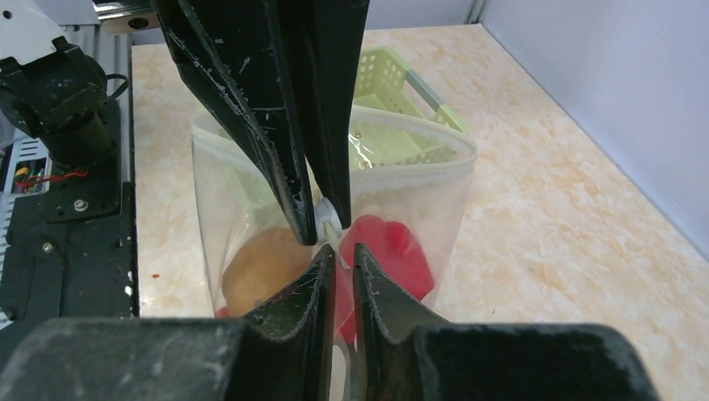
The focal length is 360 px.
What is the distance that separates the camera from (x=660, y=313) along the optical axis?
43.6 centimetres

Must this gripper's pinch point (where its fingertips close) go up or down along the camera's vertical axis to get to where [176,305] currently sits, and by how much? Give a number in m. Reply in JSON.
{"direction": "down", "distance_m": 0.084}

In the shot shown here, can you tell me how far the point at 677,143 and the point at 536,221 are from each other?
256 millimetres

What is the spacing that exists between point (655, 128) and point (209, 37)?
2.264 ft

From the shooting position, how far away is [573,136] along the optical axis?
0.617 meters

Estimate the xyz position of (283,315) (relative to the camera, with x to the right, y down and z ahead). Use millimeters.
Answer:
(-16, 25, 79)

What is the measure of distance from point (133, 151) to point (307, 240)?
45.7cm

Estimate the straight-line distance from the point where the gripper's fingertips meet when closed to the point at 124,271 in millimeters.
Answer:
332

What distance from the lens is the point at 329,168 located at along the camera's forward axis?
0.111 m

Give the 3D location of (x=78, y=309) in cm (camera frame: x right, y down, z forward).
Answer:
(-26.8, 10.3, 34.6)

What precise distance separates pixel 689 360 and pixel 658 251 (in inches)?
5.85

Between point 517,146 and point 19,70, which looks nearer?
point 19,70

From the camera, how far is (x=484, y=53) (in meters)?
0.735

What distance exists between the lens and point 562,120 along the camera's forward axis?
0.638m

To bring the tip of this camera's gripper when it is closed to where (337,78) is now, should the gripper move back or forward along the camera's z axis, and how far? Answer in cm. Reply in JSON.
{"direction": "back", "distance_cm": 5.5}

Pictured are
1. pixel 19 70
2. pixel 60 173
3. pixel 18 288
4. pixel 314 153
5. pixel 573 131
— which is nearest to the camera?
pixel 314 153

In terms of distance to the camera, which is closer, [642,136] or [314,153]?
[314,153]

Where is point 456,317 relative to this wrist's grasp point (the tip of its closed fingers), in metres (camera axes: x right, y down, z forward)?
(0.117, 0.106, 0.249)

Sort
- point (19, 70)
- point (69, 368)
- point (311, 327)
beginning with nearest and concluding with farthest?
1. point (69, 368)
2. point (311, 327)
3. point (19, 70)

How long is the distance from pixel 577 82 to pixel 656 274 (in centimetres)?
36.4

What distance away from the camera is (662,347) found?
1.347 ft

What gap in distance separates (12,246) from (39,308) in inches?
3.32

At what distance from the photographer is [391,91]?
0.558 meters

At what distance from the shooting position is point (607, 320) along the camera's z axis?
42.1 centimetres

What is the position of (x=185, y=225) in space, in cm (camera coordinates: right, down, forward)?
(-19.8, 2.7, 42.0)

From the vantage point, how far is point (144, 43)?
64.6 centimetres

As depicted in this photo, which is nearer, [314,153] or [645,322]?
[314,153]
